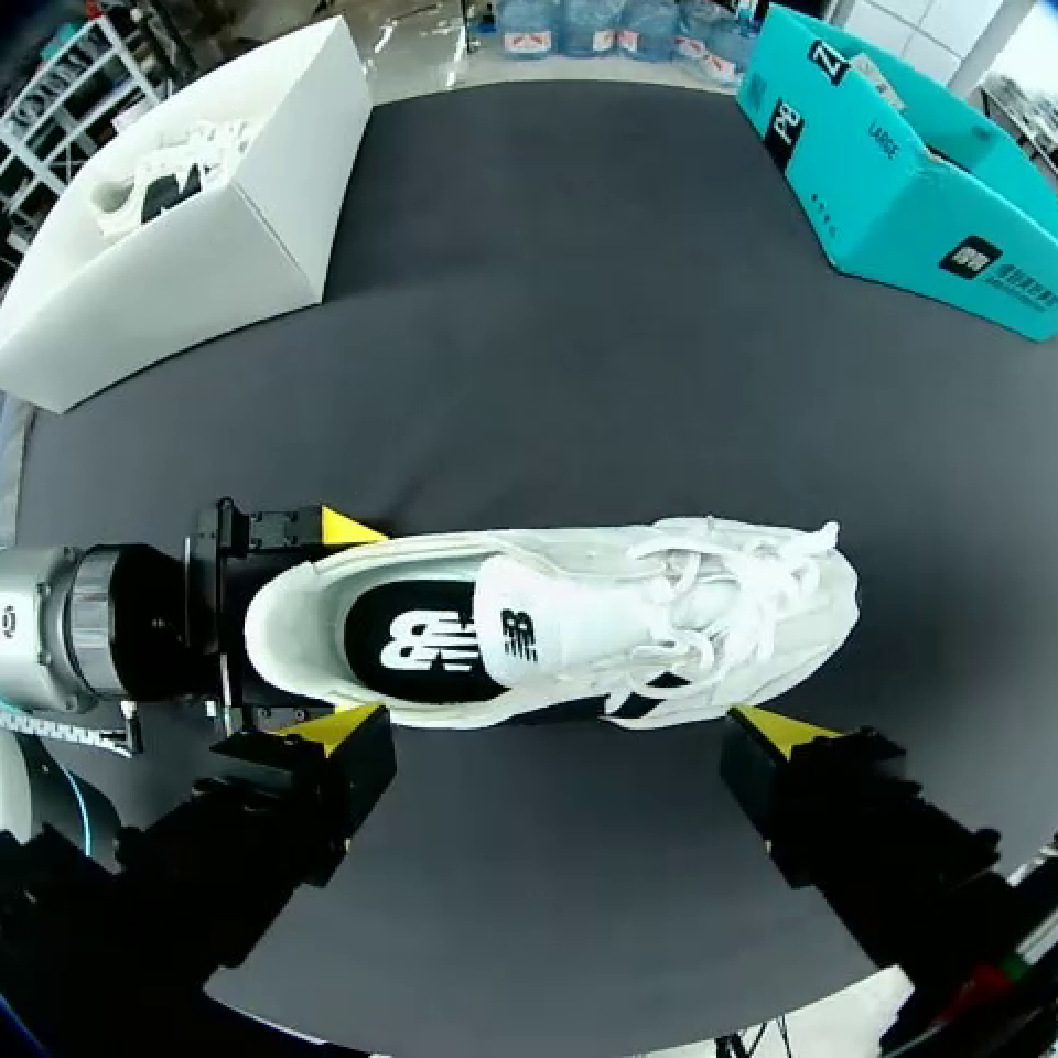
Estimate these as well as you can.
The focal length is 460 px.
Prompt: how wide would u say the shoe @ [675, 618] is
Response: 7 cm.

Prompt: Which object lies further away from the lens, the shoe @ [675, 618] or the dark insole @ [411, 638]?
Response: The dark insole.

